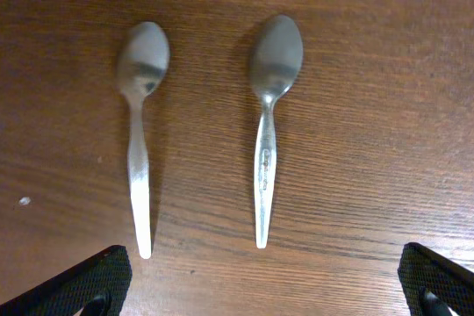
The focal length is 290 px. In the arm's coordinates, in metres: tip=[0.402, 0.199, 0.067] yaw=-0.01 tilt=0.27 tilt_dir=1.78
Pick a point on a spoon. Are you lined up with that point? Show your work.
Spoon: at (276, 58)
Where the gripper would land: (272, 193)
Gap right in the picture ≈ 0.001 m
Gap up in the picture ≈ 0.075 m
Picture right, in the arm's axes = (cos(yaw), sin(yaw)) = (cos(-0.01), sin(-0.01)) = (1.000, -0.010)
Picture up, in the arm's axes = (-sin(yaw), cos(yaw)) = (0.010, 1.000)
Move = gap right × picture right + gap up × picture up = 0.001 × (1.000, -0.010) + 0.075 × (0.010, 1.000) = (0.002, 0.075) m
Goal = tip + move = (0.402, 0.199) + (0.002, 0.075) = (0.404, 0.274) m
Length of the move = √(0.002² + 0.075²) = 0.075 m
Lined up (within 0.02 m)? 0.075 ≥ 0.02, so no
